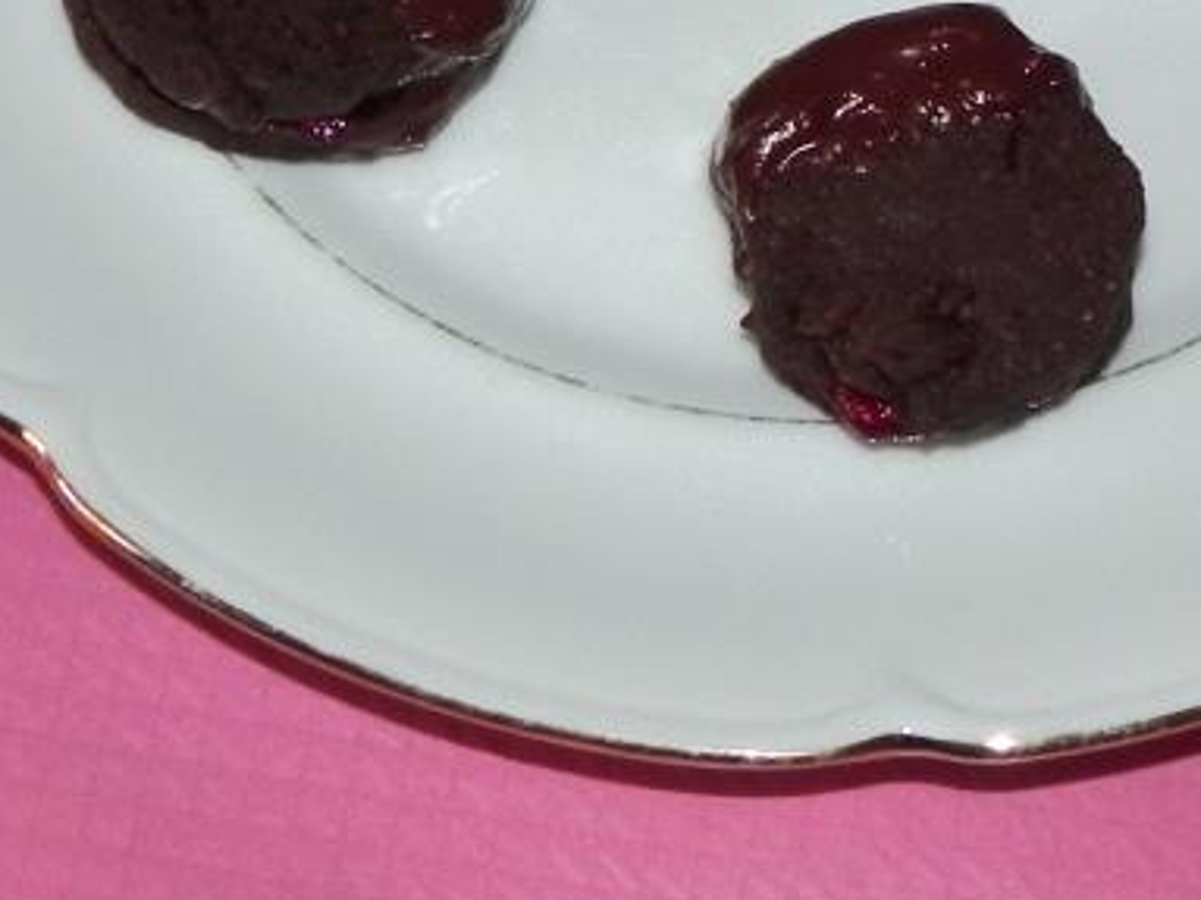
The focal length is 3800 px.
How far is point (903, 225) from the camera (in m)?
0.39
